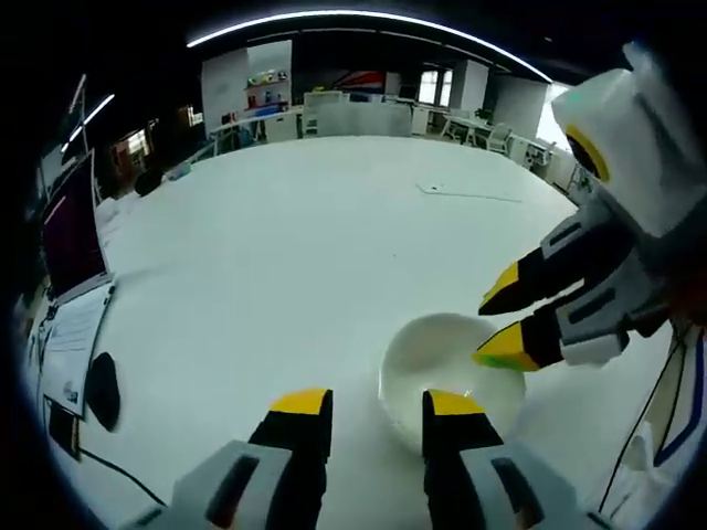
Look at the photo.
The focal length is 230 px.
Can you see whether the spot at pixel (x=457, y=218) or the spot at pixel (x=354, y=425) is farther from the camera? The spot at pixel (x=457, y=218)
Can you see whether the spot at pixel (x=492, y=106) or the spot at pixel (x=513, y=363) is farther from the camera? The spot at pixel (x=492, y=106)
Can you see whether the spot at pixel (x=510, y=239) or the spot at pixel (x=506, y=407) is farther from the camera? The spot at pixel (x=510, y=239)
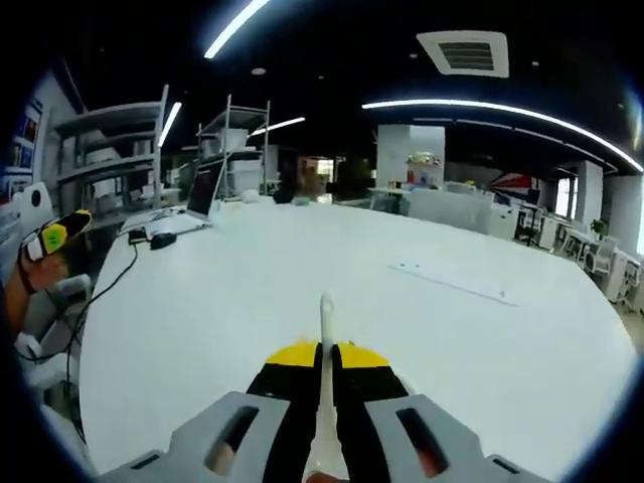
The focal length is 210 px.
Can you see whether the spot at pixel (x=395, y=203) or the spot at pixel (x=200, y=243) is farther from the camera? The spot at pixel (x=395, y=203)
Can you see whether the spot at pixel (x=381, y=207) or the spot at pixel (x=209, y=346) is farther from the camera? The spot at pixel (x=381, y=207)
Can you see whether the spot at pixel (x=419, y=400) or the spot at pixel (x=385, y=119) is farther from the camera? The spot at pixel (x=385, y=119)
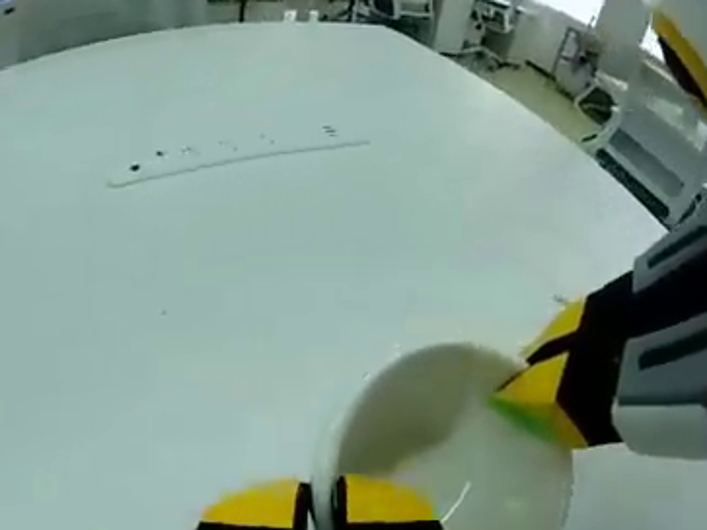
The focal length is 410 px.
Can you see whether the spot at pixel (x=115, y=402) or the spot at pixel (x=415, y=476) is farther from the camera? The spot at pixel (x=115, y=402)
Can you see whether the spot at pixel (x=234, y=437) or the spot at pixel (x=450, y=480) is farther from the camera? The spot at pixel (x=234, y=437)
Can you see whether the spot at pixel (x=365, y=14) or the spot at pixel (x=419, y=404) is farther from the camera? The spot at pixel (x=365, y=14)
